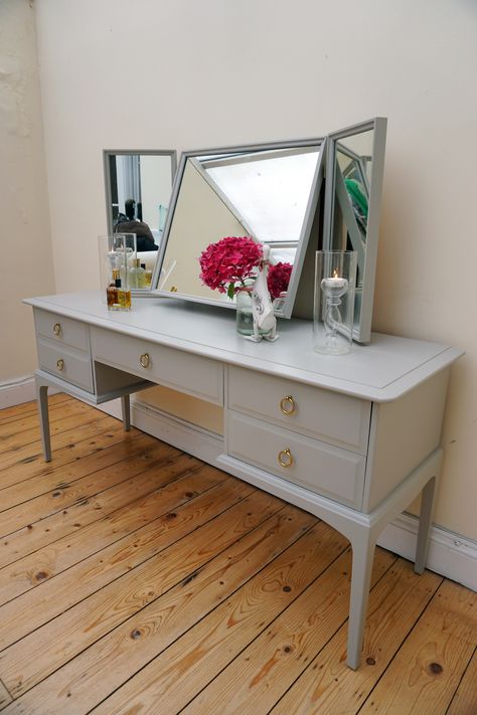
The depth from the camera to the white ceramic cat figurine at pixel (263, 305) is 218.7 cm.
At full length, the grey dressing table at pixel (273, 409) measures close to 138.1 cm.
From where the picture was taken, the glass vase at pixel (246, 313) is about 226.8 cm away.
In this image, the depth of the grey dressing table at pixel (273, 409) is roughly 202.4 cm.
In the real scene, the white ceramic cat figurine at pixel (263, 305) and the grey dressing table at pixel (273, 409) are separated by 36.7 cm, point to point.
